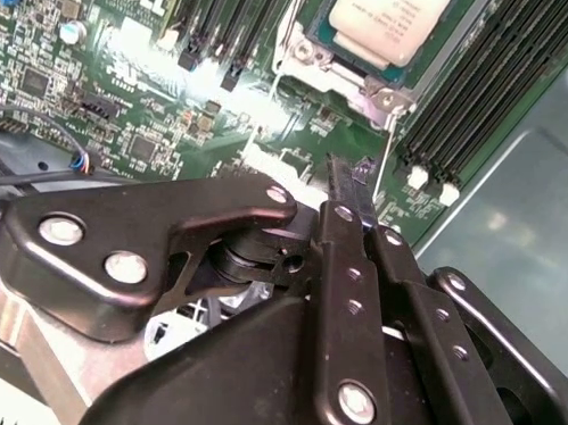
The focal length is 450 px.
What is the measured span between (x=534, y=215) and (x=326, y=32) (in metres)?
0.123

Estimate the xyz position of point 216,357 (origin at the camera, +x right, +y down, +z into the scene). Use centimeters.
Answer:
(-1.0, 2.1, 6.6)

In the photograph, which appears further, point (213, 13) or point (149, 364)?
point (213, 13)

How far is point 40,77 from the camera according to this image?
8.80 inches

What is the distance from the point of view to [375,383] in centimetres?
6.6

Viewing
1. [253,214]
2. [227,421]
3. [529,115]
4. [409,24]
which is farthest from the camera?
[529,115]

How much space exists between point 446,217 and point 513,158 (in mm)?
48

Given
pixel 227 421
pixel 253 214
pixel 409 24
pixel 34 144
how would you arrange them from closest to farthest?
1. pixel 227 421
2. pixel 253 214
3. pixel 409 24
4. pixel 34 144

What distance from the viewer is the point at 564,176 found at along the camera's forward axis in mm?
185

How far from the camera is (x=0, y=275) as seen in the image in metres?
0.070

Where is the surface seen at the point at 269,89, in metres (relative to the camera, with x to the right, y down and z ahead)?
(-0.007, -0.061, 0.222)

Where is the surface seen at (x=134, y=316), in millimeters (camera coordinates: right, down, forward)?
(-22, 16, 68)

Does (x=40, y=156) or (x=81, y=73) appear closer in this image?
(x=81, y=73)

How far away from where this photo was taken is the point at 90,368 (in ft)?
0.217

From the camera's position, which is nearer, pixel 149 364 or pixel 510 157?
pixel 149 364

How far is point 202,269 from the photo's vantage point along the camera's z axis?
107mm

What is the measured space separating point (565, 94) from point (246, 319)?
20.3 centimetres

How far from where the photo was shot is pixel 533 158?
208 mm

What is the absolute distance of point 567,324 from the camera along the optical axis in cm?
15.4

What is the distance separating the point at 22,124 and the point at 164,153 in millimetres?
74

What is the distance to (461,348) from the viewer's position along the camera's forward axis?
0.085 meters

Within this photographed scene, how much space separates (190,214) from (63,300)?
30mm

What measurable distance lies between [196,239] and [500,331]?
7.4cm
